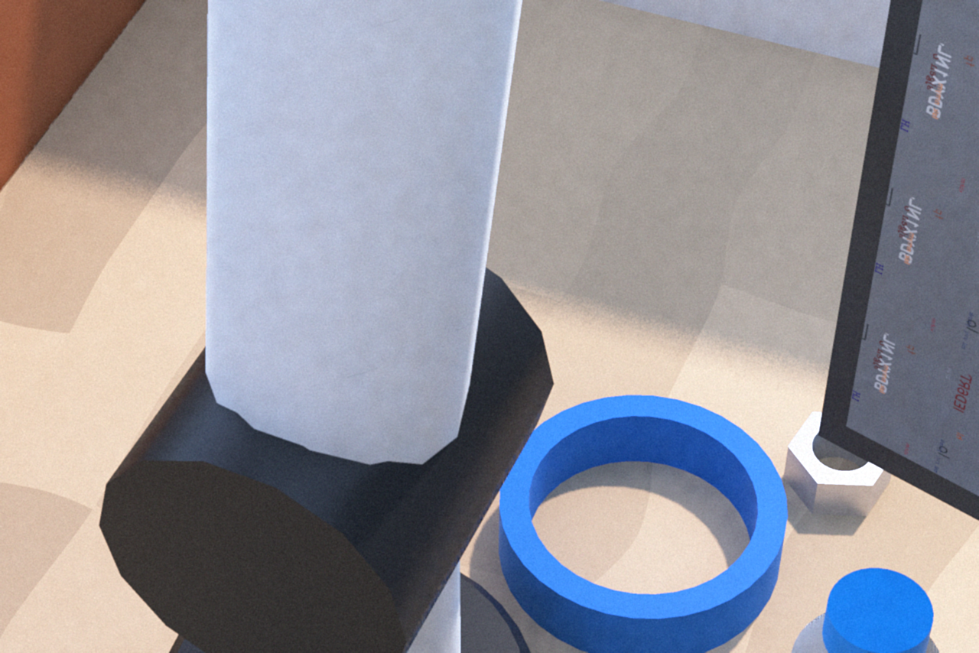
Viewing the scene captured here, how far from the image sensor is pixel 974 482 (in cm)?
69.9

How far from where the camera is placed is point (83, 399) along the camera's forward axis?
0.84 metres

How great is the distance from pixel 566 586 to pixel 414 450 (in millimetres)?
179

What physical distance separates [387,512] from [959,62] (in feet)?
0.61

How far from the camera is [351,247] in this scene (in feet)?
1.73

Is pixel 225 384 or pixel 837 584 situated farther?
pixel 837 584

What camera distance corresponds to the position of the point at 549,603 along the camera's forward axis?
30.04 inches

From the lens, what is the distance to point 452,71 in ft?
1.62

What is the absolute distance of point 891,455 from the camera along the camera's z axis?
716mm

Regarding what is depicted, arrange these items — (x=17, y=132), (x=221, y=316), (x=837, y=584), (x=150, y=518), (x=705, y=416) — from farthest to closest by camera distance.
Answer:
1. (x=17, y=132)
2. (x=705, y=416)
3. (x=837, y=584)
4. (x=150, y=518)
5. (x=221, y=316)

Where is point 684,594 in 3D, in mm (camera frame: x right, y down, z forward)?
(63, 86, 756)

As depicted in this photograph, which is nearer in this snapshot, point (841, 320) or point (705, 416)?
point (841, 320)

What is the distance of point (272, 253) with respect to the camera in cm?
53.5

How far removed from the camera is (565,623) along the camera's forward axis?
764 mm

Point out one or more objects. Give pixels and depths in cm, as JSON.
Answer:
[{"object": "nut", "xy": [827, 482], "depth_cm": 79.7}]

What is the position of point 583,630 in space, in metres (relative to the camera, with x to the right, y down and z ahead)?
(0.030, 0.098, 0.761)

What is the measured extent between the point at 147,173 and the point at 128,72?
0.204 ft

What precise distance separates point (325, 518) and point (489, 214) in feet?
0.28
